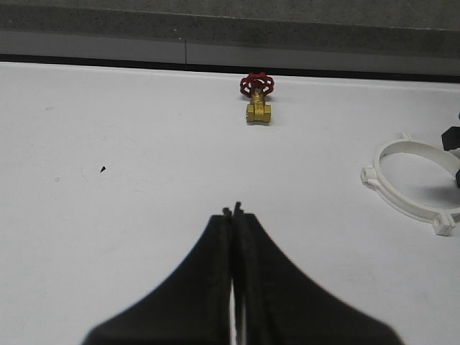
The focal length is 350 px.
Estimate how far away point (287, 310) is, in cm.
6.6
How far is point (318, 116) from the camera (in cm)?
52.9
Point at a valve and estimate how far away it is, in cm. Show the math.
Position in the image: (256, 85)
Edges: (255, 122), (257, 73)
Apparent span = √((257 − 255)² + (122 − 73)²) = 49 px
Physical span ≈ 7.5 cm
Depth = focal length × physical span ÷ apparent span = 350 × 7.5 ÷ 49 = 53.6 cm
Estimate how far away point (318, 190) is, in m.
0.428
